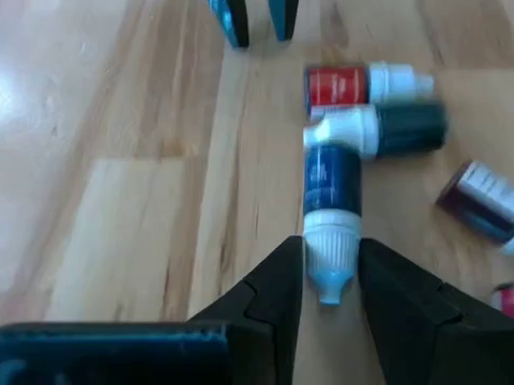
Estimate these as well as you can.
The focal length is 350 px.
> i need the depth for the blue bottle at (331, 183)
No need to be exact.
Roughly 4 in.
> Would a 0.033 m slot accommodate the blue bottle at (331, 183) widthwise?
Yes.
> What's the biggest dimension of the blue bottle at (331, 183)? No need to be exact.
I make the blue bottle at (331, 183) about 2 in.
